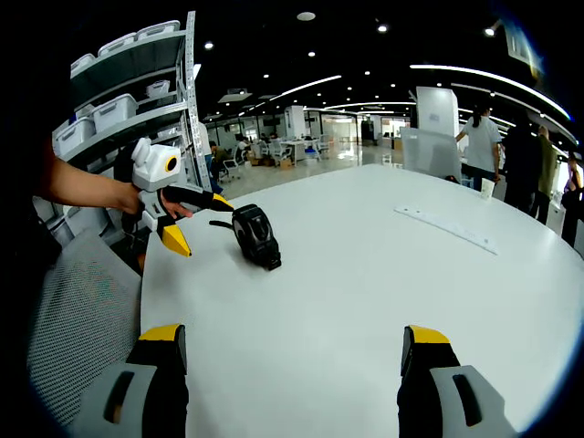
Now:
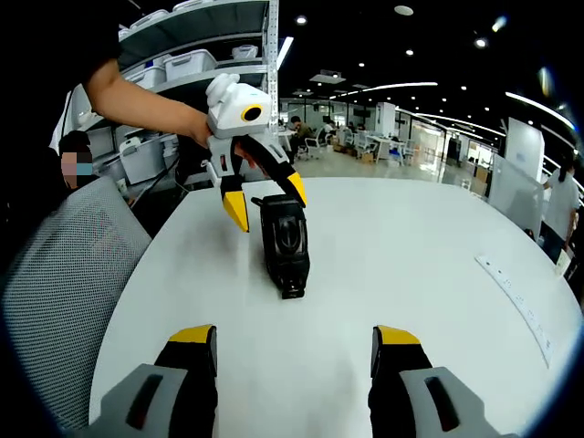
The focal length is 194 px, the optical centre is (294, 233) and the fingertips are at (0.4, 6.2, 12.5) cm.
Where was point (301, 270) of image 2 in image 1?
[273, 249]
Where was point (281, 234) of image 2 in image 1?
[256, 228]
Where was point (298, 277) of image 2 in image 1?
[273, 254]
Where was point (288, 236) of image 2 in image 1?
[261, 227]
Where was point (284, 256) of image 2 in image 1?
[260, 243]
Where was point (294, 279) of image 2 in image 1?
[271, 256]
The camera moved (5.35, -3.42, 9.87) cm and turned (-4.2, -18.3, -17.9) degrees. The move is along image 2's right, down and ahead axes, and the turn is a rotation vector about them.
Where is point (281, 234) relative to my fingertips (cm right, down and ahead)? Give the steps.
Same point in image 1: (256, 228)
Lens distortion: small
With the camera's turn undone = (256, 228) rotated by (4.2, 18.3, 17.9) degrees = (323, 212)
Parallax in x = 323 - 281 = 42 px
Pixels from centre = 323 - 294 = 29 px
Depth = (focal length · move right - pixels from centre · move ahead) / parallax = (194 · 5.35 - 29 · 9.87) / 42 = (1037.9 - 286.23) / 42 = 751.67 / 42 = 17.9 cm
Right of the camera = (x - centre x) · depth / focal length = (281 - 294) · 17.9 / 194 = -1.2 cm
Down from the camera = (y - centre y) · depth / focal length = (234 - 233) · 17.9 / 194 = 0.1 cm
From the fingertips = (right, down, depth) - fingertips = (-1.2, 0.1, 17.9) - (0.4, 6.2, 12.5) = (-1.6, -6.1, 5.4) cm
If I closed now, would that point be between the fingertips? no
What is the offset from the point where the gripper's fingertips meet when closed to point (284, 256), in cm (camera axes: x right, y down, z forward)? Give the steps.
Same point in image 1: (260, 243)
Lens distortion: small
With the camera's turn undone = (260, 243) rotated by (4.2, 18.3, 17.9) degrees = (322, 228)
Parallax in x = 322 - 284 = 38 px
Pixels from centre = 322 - 294 = 28 px
Depth = (focal length · move right - pixels from centre · move ahead) / parallax = (194 · 5.35 - 28 · 9.87) / 38 = (1037.9 - 276.36) / 38 = 761.54 / 38 = 20.0 cm
Right of the camera = (x - centre x) · depth / focal length = (284 - 294) · 20.0 / 194 = -1.0 cm
Down from the camera = (y - centre y) · depth / focal length = (256 - 233) · 20.0 / 194 = 2.4 cm
From the fingertips = (right, down, depth) - fingertips = (-1.0, 2.4, 20.0) - (0.4, 6.2, 12.5) = (-1.4, -3.8, 7.5) cm
If I closed now, would that point be between the fingertips? no
